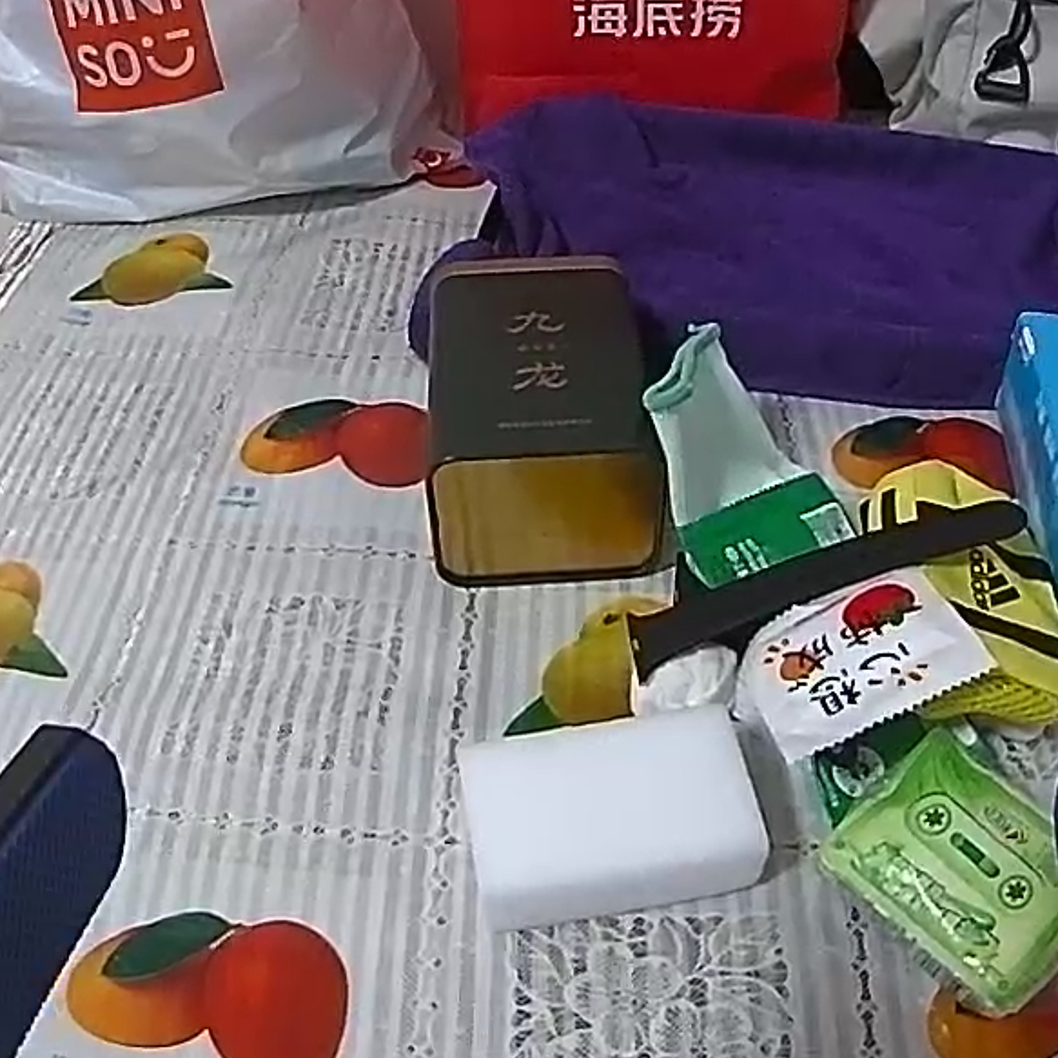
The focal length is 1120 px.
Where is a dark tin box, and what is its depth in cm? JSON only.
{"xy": [541, 421], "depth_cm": 37.5}
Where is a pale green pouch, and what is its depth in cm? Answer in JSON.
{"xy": [728, 458], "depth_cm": 40.2}
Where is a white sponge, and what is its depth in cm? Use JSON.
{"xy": [614, 815], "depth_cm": 29.2}
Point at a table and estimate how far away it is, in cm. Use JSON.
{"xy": [251, 612], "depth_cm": 38.7}
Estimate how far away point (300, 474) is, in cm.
44.3
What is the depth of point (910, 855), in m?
0.28
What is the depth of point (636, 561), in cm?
40.2
